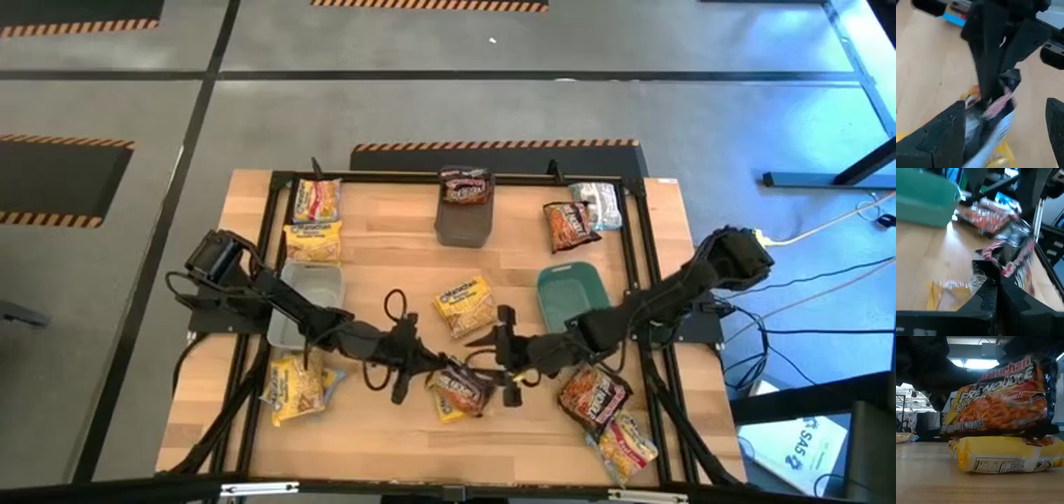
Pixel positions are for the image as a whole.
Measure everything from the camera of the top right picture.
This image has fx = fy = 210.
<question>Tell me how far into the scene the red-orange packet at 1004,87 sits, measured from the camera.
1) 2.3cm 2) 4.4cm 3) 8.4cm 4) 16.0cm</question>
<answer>4)</answer>
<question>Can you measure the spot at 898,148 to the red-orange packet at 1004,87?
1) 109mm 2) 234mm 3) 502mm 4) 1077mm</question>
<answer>1)</answer>
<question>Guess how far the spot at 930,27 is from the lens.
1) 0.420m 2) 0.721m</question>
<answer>1)</answer>
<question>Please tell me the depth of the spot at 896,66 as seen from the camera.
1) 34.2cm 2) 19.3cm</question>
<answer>1)</answer>
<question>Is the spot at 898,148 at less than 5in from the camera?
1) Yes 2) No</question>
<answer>1)</answer>
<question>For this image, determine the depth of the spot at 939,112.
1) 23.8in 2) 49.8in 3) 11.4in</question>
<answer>3)</answer>
